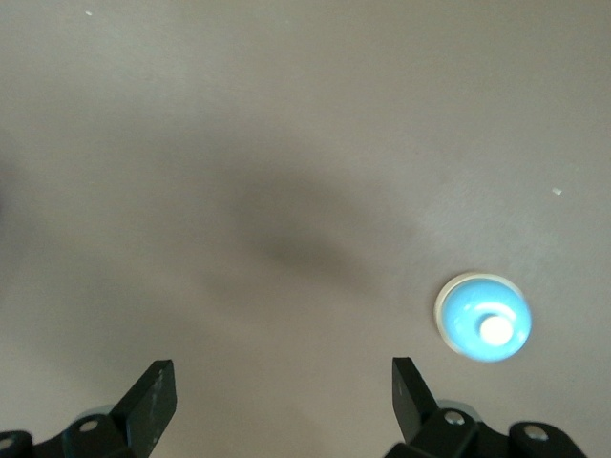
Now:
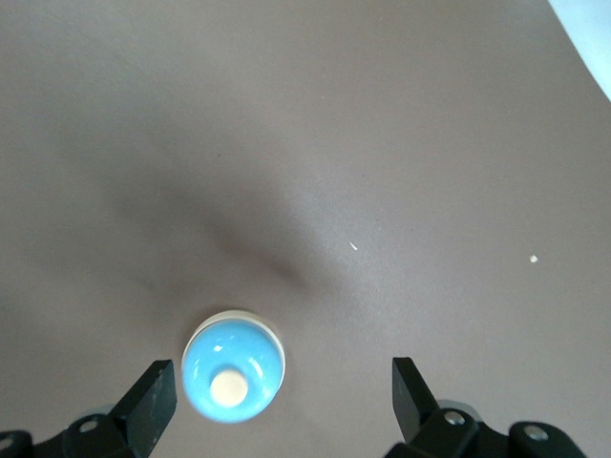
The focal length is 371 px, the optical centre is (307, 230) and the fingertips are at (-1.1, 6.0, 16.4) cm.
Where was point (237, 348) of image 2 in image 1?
[487, 299]
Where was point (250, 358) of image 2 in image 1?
[501, 304]
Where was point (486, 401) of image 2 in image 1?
out of view
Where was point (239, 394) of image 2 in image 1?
[505, 333]
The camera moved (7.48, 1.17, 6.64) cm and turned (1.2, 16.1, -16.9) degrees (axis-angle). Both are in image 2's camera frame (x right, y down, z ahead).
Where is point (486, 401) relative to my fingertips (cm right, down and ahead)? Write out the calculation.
Same point in image 1: out of view, so can't triangulate
Depth by eye ~ 25.2 cm
Right of the camera ~ 12.3 cm
Down from the camera ~ 11.8 cm
Offset = (right, down, depth) - fingertips = (12.3, 11.8, 25.2) - (-1.1, 6.0, 16.4) = (13.4, 5.8, 8.8) cm
Would the fingertips close on that exact spot? no
